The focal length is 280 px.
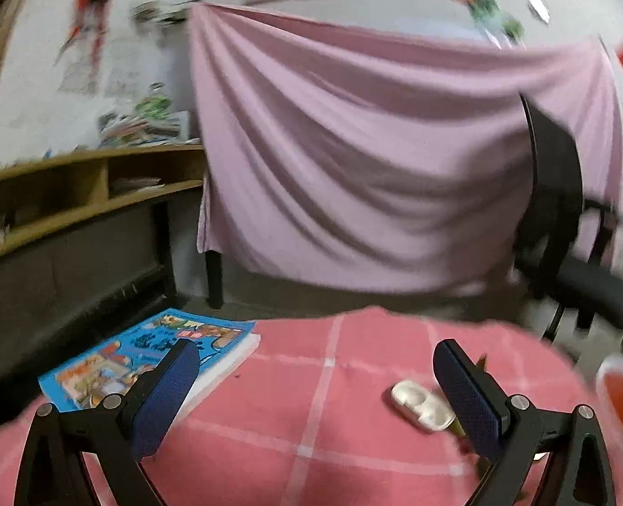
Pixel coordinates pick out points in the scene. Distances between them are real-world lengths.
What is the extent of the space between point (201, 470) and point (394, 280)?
924 millimetres

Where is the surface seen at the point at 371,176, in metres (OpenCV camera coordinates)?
(0.196, -0.249, 0.876)

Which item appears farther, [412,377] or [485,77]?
[485,77]

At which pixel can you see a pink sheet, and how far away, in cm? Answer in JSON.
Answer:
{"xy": [381, 160], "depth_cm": 85.0}

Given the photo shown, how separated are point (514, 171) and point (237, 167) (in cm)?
98.8

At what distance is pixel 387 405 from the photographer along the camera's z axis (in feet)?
0.616

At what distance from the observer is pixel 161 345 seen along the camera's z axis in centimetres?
23.2

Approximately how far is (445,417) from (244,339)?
190 millimetres

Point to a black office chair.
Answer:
[558, 210]

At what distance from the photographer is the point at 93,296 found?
2.691 ft

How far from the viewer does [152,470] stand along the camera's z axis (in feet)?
0.375

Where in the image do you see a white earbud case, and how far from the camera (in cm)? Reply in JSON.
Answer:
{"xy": [422, 406], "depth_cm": 17.5}

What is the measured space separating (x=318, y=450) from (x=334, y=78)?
98.9cm

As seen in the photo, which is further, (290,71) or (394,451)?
(290,71)

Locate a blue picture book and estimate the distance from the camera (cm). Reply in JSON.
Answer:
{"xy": [148, 356], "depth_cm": 21.2}

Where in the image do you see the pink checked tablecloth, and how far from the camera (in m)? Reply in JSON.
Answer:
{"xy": [312, 411], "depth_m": 0.182}

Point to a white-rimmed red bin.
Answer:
[622, 406]

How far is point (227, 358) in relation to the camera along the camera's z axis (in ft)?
0.731

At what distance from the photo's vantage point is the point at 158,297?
45.95 inches

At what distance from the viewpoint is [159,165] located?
2.895 ft

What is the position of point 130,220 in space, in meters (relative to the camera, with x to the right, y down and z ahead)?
(-0.768, -0.143, 1.004)

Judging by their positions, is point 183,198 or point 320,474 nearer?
point 320,474

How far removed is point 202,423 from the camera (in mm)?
161
